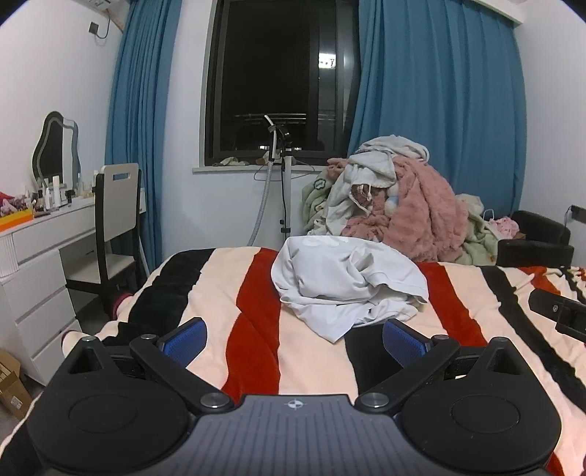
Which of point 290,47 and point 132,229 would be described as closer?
point 132,229

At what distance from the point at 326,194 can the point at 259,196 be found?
486mm

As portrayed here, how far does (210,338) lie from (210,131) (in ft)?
5.549

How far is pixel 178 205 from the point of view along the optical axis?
5.726 feet

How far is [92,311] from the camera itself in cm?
140.2

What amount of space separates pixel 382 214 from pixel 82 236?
4.712ft

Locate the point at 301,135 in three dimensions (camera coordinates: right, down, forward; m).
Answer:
(0.027, -0.817, 1.721)

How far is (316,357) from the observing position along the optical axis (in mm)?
357

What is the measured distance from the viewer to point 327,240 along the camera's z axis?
527 millimetres

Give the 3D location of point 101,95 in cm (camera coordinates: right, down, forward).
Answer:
(-135.3, -111.1, 126.2)

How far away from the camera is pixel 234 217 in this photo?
1755 mm

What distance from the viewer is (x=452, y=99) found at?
1.395m

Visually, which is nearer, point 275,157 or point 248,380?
point 248,380

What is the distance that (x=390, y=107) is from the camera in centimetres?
144.3

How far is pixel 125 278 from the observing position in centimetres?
121.9

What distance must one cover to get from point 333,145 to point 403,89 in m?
0.628

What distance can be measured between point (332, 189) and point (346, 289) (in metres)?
0.949

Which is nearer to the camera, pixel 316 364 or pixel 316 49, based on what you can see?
pixel 316 364

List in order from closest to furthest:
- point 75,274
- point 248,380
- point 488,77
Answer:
1. point 248,380
2. point 75,274
3. point 488,77

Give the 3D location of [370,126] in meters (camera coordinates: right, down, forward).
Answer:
(0.452, -0.795, 1.498)

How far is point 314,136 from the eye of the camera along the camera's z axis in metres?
1.722

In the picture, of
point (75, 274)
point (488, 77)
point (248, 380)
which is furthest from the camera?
point (488, 77)

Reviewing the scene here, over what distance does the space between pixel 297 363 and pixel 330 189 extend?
1.182 m
